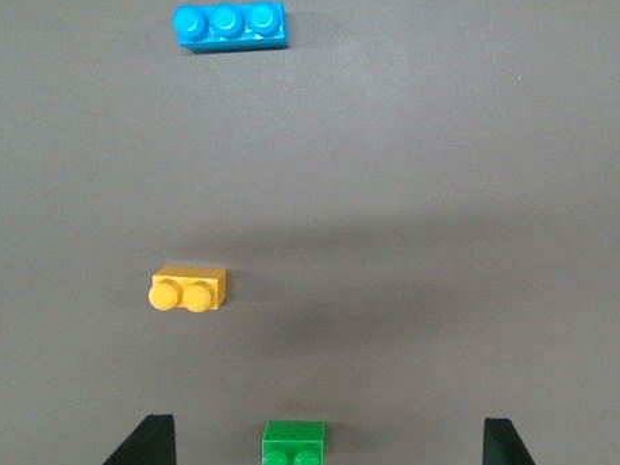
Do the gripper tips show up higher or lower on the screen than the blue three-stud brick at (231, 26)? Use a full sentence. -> The gripper tips are lower in the image.
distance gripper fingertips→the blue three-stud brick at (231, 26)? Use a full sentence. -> The Euclidean distance from the gripper fingertips to the blue three-stud brick at (231, 26) is 383 mm.
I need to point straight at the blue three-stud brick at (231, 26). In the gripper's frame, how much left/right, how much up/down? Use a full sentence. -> The alignment correction needed for the blue three-stud brick at (231, 26) in the gripper's own frame is 104 mm to the left and 212 mm up.
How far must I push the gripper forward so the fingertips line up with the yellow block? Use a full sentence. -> Measured along the approach axis, the fingertips are short of the yellow block by 320 mm.
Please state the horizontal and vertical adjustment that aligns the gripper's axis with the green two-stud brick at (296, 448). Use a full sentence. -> To center the green two-stud brick at (296, 448) on the tool axis, the gripper moves 60 mm to the left and 191 mm down.
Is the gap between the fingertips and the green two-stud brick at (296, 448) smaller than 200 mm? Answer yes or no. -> no
